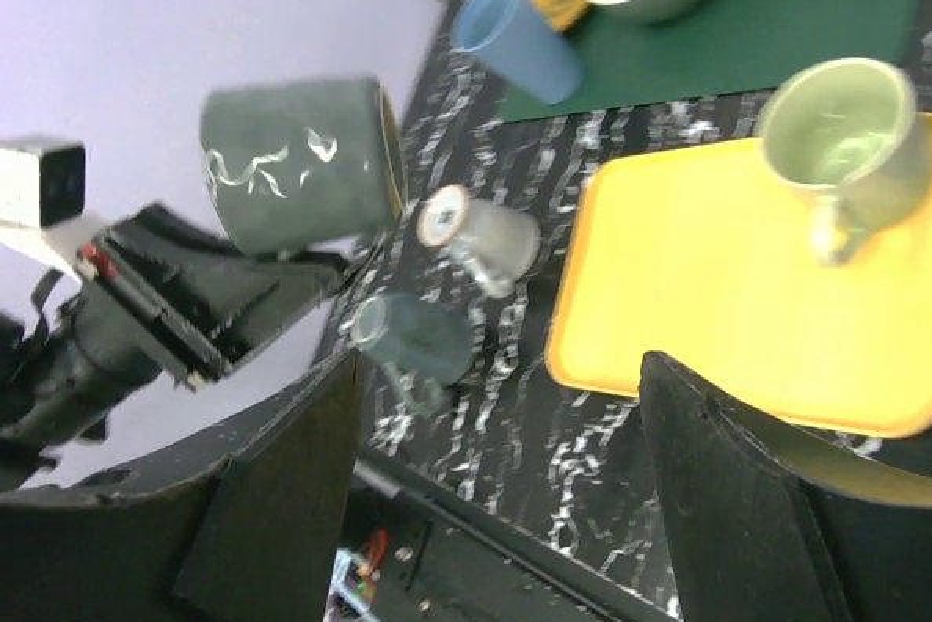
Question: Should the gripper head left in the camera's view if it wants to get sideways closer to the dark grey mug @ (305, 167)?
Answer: yes

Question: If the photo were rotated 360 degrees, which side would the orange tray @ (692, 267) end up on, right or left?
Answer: right

